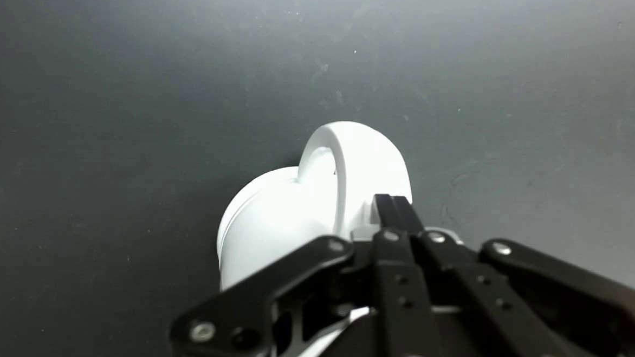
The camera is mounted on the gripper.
Query: Tell me the distance from the viewpoint to the surface at <264, 54>. I need it in inches.
Result: The depth is 12.3 in.
Query: Distance of the surface at <16, 134> from the lens? I need it in inches.
Result: Estimated at 11.3 in.
Query: Range to the surface at <32, 60>? I need it in inches.
Result: Looks like 11.0 in.
Query: So how far away from us is the surface at <389, 239> in this picture? I need it in inches.
Result: Looks like 5.0 in.
Query: Please tell me the depth of the surface at <140, 14> as seen from the camera. I need it in inches.
Result: 11.3 in.
Query: Estimate the real-world distance between the surface at <389, 239> and the surface at <32, 60>. I need it in inches.
Result: 11.3 in or so.
Query: Checking: how far is the surface at <29, 153> from my camera right now? I need it in inches.
Result: Maybe 11.5 in.
Query: Where along the depth axis is the surface at <26, 286>, counting from the camera? I need it in inches.
Result: That's 12.5 in.
